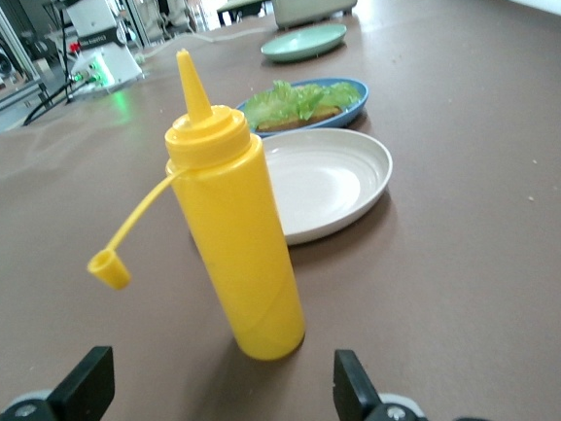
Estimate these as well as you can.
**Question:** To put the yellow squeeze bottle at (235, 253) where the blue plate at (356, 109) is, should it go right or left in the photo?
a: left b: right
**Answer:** b

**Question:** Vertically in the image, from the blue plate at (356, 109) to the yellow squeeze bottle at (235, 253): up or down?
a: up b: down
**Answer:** b

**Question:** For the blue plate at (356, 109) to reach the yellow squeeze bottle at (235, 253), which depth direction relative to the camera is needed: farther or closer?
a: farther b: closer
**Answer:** b

